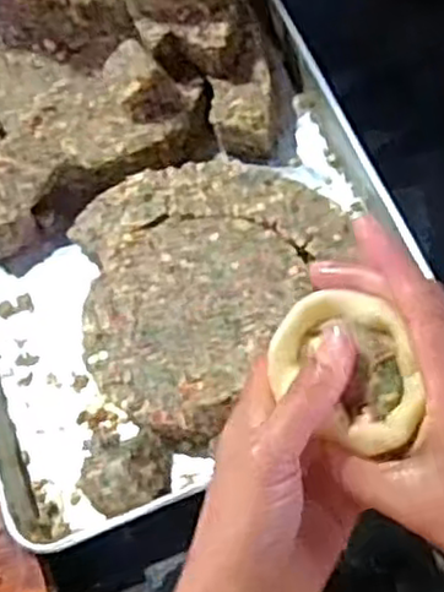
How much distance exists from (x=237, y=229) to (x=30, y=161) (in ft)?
0.66

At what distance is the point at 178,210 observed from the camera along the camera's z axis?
762 mm

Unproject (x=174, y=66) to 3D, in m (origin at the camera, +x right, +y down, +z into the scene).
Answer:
(-0.043, -0.216, 0.824)

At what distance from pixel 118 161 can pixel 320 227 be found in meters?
0.22

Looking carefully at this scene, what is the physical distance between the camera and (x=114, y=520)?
68.6cm

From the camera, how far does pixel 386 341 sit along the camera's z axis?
0.35 metres

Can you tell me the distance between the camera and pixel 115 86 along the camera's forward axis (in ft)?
2.67

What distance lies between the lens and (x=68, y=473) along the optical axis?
724 mm

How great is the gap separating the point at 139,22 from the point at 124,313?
28.8cm

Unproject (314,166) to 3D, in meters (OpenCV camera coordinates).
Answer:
(0.092, -0.126, 0.830)

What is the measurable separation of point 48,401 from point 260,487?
46.8cm

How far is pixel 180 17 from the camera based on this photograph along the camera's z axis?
2.648 ft

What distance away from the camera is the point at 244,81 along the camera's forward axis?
2.775 ft

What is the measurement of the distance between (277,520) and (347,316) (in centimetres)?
9.3

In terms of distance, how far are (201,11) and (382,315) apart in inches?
20.77

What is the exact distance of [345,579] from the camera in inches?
25.64

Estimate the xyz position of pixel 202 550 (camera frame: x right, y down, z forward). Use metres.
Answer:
(-0.008, 0.104, 0.333)

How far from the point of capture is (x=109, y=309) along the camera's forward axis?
2.407 feet
